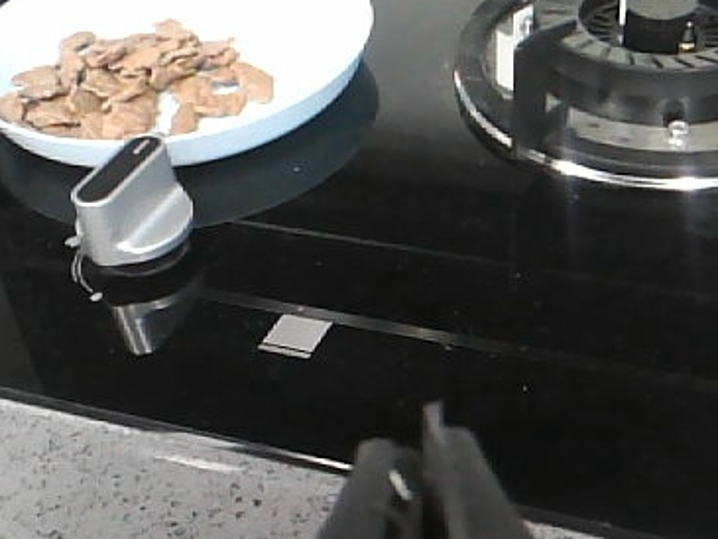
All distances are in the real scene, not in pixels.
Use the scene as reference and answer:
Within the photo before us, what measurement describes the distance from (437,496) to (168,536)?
20.0 cm

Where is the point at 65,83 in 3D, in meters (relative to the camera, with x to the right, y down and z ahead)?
(-0.131, -0.084, 0.442)

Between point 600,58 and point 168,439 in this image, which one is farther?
point 600,58

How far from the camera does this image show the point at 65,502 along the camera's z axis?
0.953 ft

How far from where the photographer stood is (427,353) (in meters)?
0.32

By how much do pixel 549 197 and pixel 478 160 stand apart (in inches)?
1.47

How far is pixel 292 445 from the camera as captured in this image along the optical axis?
0.965ft

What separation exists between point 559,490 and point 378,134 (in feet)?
0.62

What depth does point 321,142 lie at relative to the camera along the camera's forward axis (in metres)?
0.41

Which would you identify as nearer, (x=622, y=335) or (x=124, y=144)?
(x=622, y=335)

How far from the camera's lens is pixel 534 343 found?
1.034ft

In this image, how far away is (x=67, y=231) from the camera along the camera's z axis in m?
0.38

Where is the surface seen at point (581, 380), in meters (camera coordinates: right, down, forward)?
(0.070, 0.035, 0.301)

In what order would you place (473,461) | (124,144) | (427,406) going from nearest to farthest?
(473,461) → (427,406) → (124,144)

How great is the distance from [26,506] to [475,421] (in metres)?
0.13

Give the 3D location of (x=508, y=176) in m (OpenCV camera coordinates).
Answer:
(0.060, -0.037, 0.383)

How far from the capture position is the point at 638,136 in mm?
380

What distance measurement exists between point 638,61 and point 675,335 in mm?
125

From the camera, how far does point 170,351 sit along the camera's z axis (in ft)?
1.07

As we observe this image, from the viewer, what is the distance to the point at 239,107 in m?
0.42

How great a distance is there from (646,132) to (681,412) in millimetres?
136

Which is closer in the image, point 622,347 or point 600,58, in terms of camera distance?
point 622,347

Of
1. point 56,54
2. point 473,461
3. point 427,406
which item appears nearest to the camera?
point 473,461
